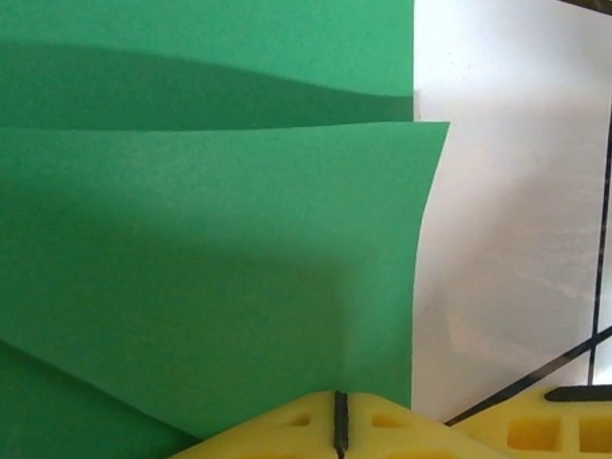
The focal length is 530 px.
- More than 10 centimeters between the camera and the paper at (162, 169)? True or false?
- false
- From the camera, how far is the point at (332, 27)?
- 8.5 centimeters
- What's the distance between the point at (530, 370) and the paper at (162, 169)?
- 11.8 centimeters
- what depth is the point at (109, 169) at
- 6.3 centimeters
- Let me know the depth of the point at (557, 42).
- 12.7 centimeters
